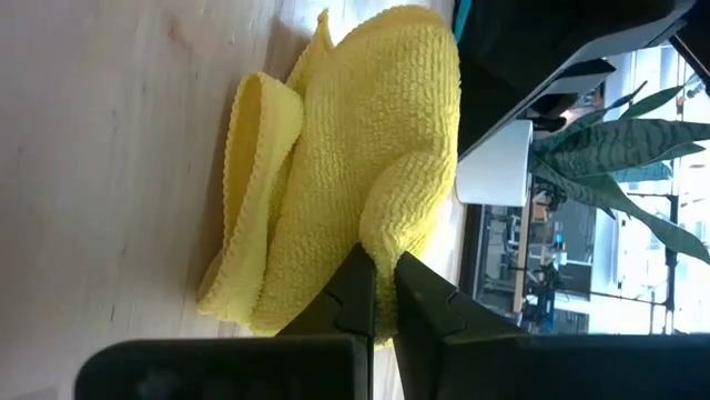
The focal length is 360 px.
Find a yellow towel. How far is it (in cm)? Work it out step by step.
Pixel: (341, 160)
Endpoints: (226, 149), (449, 190)
Size in the image = √((449 - 226)² + (190 - 149)²) = 227 px
True size ≈ 6.4 cm
Distance from the camera = focal length · true size / size in the image = 360 · 6.4 / 227 = 10.1 cm
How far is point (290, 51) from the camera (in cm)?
13.2
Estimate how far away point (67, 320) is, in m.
0.075
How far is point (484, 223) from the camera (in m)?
0.489
